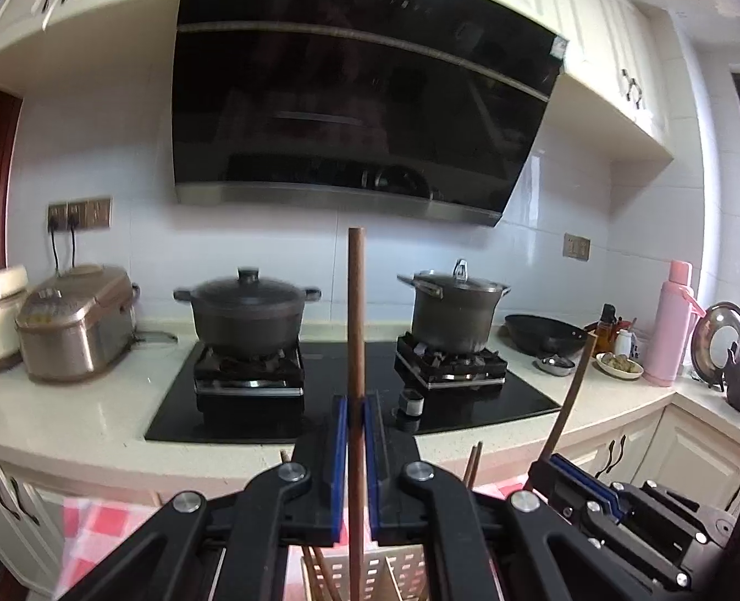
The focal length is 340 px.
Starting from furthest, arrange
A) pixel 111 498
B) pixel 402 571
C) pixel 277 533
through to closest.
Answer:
pixel 111 498, pixel 402 571, pixel 277 533

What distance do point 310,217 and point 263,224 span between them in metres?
0.13

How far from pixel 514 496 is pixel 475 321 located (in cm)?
65.8

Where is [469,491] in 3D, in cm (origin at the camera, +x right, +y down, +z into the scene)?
(2.4, 4.5, 6.9)

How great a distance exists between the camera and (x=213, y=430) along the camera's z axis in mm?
455

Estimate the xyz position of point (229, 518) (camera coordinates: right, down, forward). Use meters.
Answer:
(-0.033, 0.051, 0.063)

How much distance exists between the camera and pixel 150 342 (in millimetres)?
751

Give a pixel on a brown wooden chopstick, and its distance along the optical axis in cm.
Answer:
[356, 319], 12.2 cm

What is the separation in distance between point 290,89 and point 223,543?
0.76m

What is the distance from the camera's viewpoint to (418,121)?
2.336 feet

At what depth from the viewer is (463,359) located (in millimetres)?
741

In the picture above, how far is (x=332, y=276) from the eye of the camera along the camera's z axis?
37.94 inches

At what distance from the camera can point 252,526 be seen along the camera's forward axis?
0.06 meters

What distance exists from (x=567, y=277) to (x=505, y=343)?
1.526ft

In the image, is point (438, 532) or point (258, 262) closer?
point (438, 532)

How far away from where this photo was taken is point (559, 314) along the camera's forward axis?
1.24m

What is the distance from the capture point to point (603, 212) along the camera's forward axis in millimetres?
1210

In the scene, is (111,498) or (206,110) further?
(206,110)
